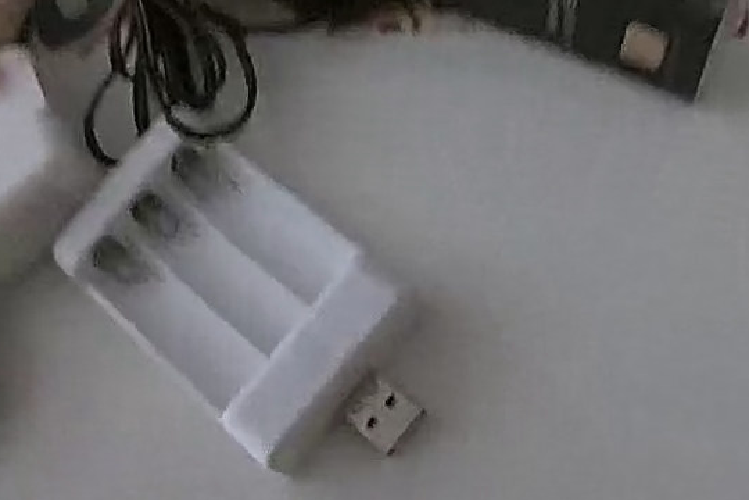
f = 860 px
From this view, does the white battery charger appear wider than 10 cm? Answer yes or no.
No
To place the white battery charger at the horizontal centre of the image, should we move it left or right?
right
